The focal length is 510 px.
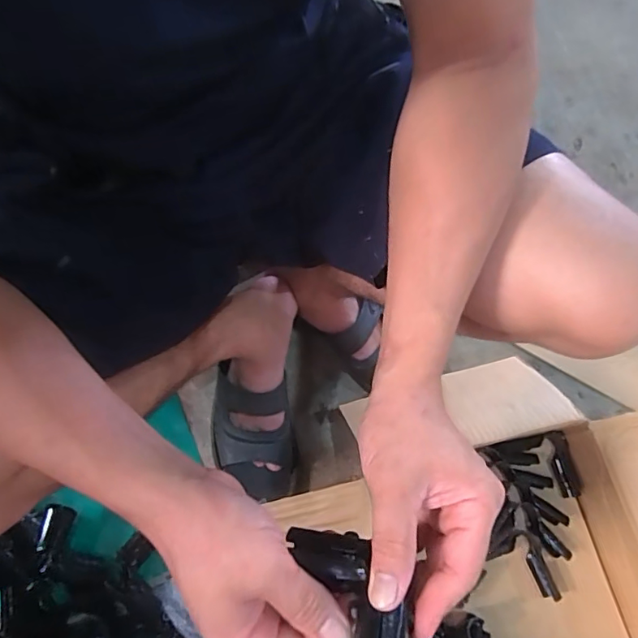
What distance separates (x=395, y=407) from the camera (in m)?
0.317

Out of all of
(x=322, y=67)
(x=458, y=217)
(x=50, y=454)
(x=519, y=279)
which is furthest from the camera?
(x=322, y=67)

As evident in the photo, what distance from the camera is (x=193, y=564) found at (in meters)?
0.270

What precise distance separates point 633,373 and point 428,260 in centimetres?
58.1

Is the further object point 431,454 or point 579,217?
point 579,217

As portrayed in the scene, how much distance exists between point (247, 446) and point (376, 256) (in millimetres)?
334

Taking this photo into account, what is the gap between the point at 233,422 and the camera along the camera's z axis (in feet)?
2.189

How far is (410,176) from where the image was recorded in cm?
36.4

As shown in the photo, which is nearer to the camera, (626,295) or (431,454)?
(431,454)

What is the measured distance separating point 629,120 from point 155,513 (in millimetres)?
1036

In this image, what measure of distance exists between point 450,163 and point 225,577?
0.941 feet

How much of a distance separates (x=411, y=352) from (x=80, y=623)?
1.877ft

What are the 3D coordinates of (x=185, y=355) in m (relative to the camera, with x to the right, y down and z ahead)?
(-0.137, 0.038, 0.518)

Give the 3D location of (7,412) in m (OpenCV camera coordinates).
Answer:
(-0.179, 0.054, 0.290)

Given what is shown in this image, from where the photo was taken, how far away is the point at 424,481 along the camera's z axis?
11.47 inches

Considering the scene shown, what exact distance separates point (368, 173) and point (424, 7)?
142 millimetres

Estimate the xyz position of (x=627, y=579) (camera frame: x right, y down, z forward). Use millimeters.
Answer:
(361, 305, 592)

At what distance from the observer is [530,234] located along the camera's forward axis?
1.239ft

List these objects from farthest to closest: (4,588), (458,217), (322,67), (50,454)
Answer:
(4,588), (322,67), (458,217), (50,454)

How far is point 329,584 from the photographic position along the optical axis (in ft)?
0.965

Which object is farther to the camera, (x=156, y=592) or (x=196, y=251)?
(x=156, y=592)

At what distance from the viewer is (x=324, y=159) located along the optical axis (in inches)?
18.12

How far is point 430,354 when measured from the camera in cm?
33.1
